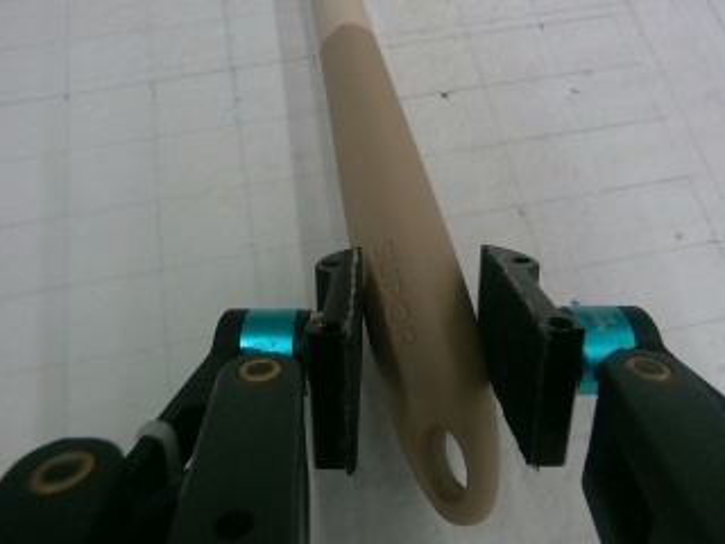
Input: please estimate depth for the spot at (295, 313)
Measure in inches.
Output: 3.4 in
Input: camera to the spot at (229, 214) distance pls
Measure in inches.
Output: 5.1 in
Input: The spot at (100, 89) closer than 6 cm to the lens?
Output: nope
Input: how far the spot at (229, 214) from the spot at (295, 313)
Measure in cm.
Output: 5.3 cm
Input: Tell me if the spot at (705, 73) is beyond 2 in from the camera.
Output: yep
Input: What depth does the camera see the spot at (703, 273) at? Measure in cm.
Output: 12.2 cm
